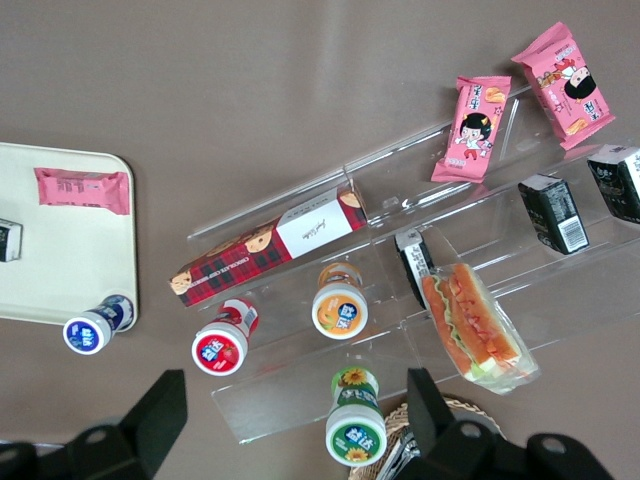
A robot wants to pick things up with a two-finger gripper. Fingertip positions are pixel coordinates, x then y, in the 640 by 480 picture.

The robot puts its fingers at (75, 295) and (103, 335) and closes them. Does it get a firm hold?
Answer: No

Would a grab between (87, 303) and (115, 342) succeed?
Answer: Yes

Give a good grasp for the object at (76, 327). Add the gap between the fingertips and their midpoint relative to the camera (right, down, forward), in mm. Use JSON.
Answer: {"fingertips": [[78, 304], [116, 345]], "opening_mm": 77, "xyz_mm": [-320, 120, 540]}

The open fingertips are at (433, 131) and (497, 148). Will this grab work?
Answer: No

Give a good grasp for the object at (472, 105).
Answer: [[431, 122], [504, 136]]

